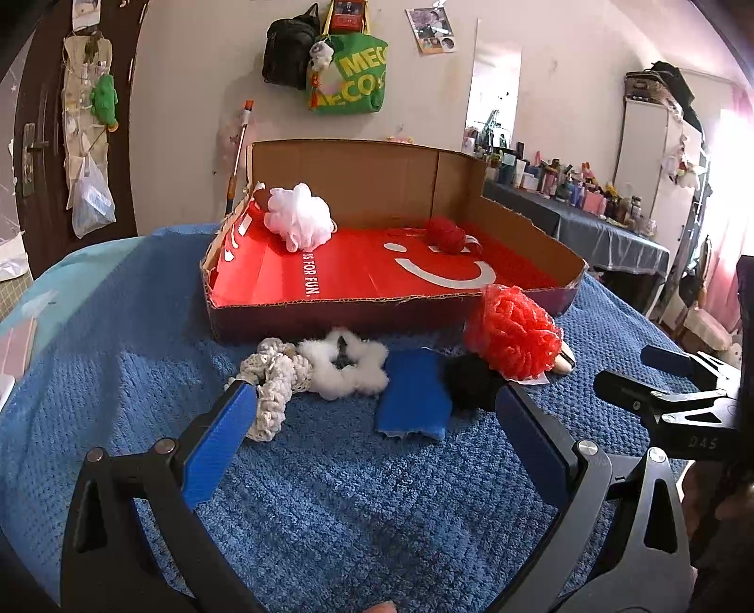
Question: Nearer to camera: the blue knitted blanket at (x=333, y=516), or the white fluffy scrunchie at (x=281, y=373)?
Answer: blue knitted blanket

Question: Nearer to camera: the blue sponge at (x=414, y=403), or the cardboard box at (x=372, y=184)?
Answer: blue sponge

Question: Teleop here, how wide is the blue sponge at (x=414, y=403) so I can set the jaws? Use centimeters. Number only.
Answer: 4.1

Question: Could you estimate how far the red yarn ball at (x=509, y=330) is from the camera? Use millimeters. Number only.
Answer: 164

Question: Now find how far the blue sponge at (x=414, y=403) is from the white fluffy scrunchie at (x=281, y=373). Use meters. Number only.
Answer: 0.080

